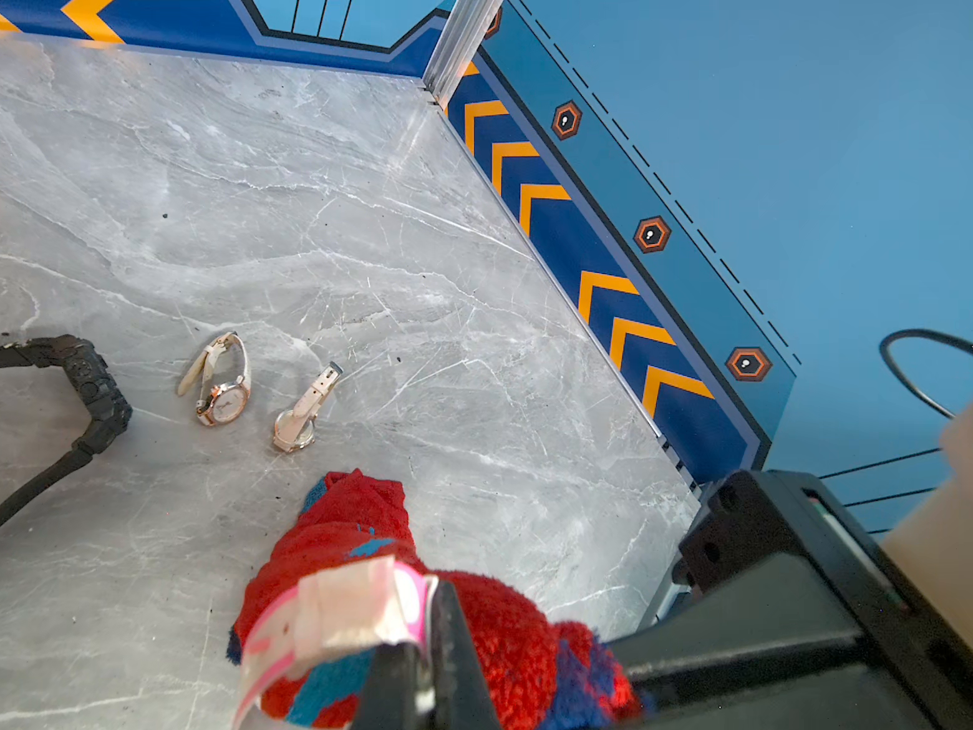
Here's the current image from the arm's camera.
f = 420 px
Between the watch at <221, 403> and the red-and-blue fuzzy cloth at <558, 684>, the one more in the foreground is the red-and-blue fuzzy cloth.
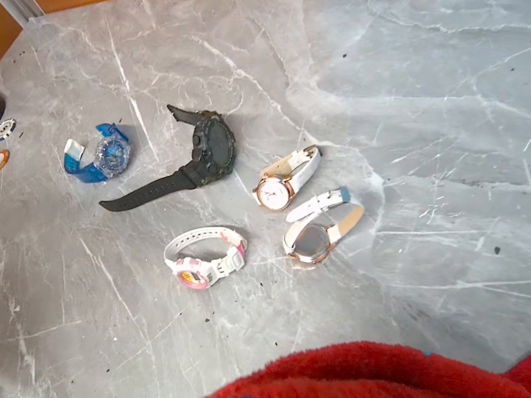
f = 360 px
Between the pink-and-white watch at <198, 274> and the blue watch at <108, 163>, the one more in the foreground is the pink-and-white watch.
